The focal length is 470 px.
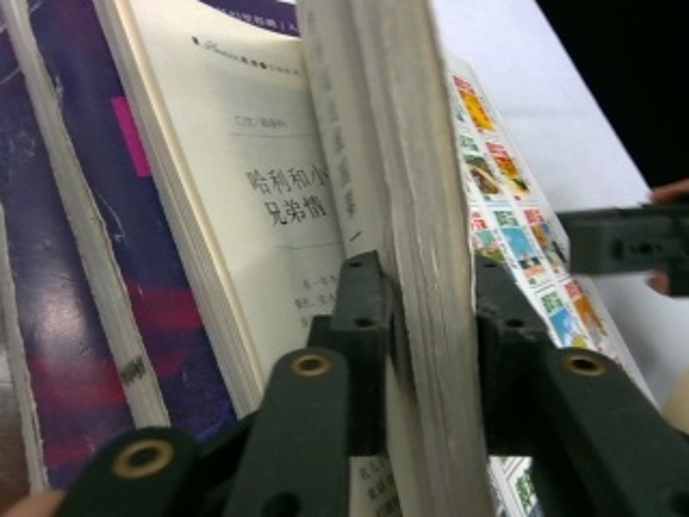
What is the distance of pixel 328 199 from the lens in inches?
6.11

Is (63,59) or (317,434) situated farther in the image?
(63,59)

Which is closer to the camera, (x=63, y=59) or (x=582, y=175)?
(x=63, y=59)

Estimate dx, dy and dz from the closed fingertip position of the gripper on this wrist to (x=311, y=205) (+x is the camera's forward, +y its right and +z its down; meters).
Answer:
(0.033, -0.029, -0.024)

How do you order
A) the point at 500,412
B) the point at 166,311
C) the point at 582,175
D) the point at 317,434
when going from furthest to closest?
the point at 582,175, the point at 166,311, the point at 500,412, the point at 317,434

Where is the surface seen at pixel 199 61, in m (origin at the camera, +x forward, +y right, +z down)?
(0.146, -0.044, -0.060)

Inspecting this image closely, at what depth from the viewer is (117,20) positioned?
0.434 feet

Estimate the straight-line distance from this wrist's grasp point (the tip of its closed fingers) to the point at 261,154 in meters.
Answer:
0.063

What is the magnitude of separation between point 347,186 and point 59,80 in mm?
77

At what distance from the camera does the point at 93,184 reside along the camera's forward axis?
0.381 ft

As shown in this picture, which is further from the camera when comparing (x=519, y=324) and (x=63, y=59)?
(x=63, y=59)

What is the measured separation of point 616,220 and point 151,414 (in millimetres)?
185

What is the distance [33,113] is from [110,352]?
0.214ft

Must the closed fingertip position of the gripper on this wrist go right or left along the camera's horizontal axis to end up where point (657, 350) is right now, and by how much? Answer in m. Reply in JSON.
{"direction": "right", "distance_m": 0.189}

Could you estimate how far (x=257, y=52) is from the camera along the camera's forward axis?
0.166 m

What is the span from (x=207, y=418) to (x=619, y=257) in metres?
0.174

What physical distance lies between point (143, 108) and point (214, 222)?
0.142ft

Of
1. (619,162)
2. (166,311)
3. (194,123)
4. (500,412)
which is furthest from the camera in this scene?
(619,162)

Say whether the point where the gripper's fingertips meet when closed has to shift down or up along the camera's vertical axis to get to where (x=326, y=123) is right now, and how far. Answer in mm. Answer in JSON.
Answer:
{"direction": "up", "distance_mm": 46}

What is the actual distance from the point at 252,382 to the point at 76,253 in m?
0.057

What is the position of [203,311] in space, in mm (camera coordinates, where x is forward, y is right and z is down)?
(102, -30, 11)

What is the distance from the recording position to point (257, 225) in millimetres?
120

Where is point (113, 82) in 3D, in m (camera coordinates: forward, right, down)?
(0.131, -0.063, -0.048)

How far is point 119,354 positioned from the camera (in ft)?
0.361

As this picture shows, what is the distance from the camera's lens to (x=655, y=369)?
0.280 metres

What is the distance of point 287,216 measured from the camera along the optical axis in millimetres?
133

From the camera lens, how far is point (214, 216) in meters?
0.116
